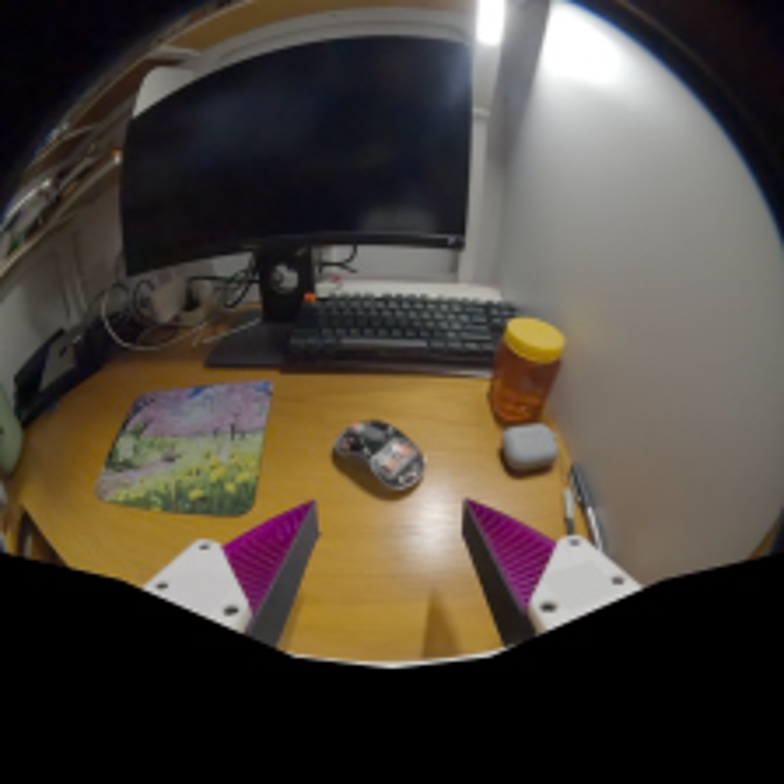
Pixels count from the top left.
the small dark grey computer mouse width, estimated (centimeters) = 4.7
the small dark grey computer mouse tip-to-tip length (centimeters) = 8.6
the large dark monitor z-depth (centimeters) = 26.8
